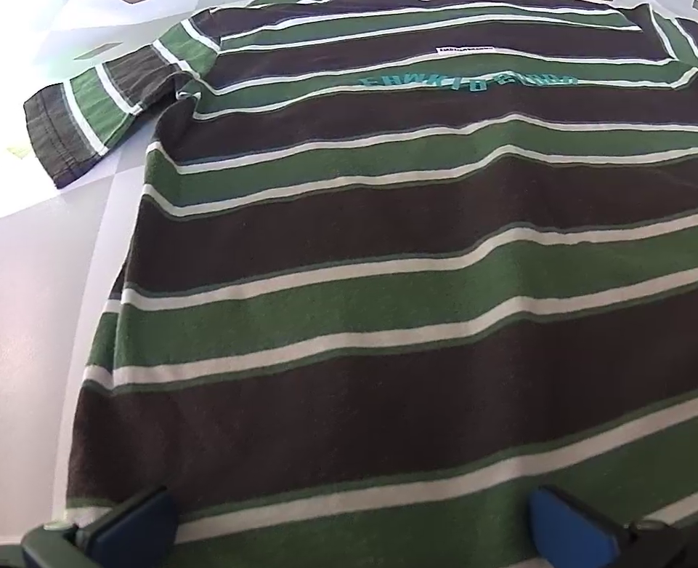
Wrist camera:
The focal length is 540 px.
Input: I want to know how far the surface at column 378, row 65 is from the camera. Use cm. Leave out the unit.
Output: 31.9
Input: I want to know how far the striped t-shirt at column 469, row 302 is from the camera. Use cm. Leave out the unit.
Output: 19.0
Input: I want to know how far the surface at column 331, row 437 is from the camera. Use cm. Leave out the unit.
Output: 15.6
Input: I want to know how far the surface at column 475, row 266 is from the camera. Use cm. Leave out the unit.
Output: 20.0
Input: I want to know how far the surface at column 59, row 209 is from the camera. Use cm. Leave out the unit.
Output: 26.2
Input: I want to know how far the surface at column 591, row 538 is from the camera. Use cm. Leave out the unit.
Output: 9.8
